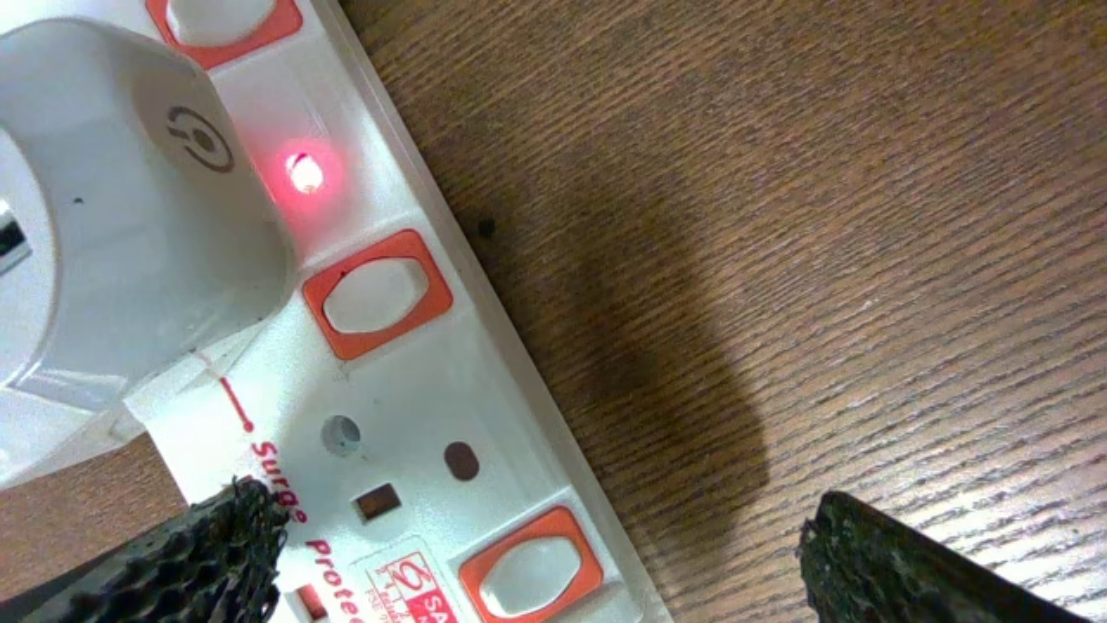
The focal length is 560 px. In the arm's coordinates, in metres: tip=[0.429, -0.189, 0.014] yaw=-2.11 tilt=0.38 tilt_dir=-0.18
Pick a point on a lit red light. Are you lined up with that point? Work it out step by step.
Lit red light: at (307, 170)
Going straight down, the gripper lands at: (548, 512)
Offset right in the image: about -0.040 m
Offset up in the image: about 0.058 m
Image right, in the arm's axes = (cos(yaw), sin(yaw)) = (cos(-2.11), sin(-2.11)) = (-0.513, -0.858)
Image up, in the arm's axes = (-sin(yaw), cos(yaw)) = (0.858, -0.513)
Move = offset right * image right + offset up * image up = -0.040 * (-0.513, -0.858) + 0.058 * (0.858, -0.513) = (0.070, 0.005) m
Target = tip + move = (0.429, -0.189) + (0.070, 0.005) = (0.499, -0.184) m
Length of the move = sqrt(0.070^2 + 0.005^2) = 0.070 m
Lined up (within 0.02 m)? 0.070 >= 0.02, so no
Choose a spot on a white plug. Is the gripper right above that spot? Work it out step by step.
White plug: at (120, 260)
Going straight down, the gripper lands at: (548, 512)
Offset right in the image: about -0.045 m
Offset up in the image: about 0.043 m
Image right, in the arm's axes = (cos(yaw), sin(yaw)) = (cos(-2.11), sin(-2.11)) = (-0.513, -0.858)
Image up, in the arm's axes = (-sin(yaw), cos(yaw)) = (0.858, -0.513)
Move = offset right * image right + offset up * image up = -0.045 * (-0.513, -0.858) + 0.043 * (0.858, -0.513) = (0.060, 0.017) m
Target = tip + move = (0.429, -0.189) + (0.060, 0.017) = (0.489, -0.172) m
Length of the move = sqrt(0.060^2 + 0.017^2) = 0.062 m
Lined up (within 0.02 m)? 0.062 >= 0.02, so no
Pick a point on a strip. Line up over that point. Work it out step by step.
Strip: at (398, 468)
Going straight down, the gripper lands at: (548, 512)
Offset right in the image: about -0.025 m
Offset up in the image: about 0.007 m
Image right, in the arm's axes = (cos(yaw), sin(yaw)) = (cos(-2.11), sin(-2.11)) = (-0.513, -0.858)
Image up, in the arm's axes = (-sin(yaw), cos(yaw)) = (0.858, -0.513)
Move = offset right * image right + offset up * image up = -0.025 * (-0.513, -0.858) + 0.007 * (0.858, -0.513) = (0.019, 0.018) m
Target = tip + move = (0.429, -0.189) + (0.019, 0.018) = (0.448, -0.171) m
Length of the move = sqrt(0.019^2 + 0.018^2) = 0.026 m
Lined up to begin with (within 0.02 m)? 0.026 >= 0.02, so no
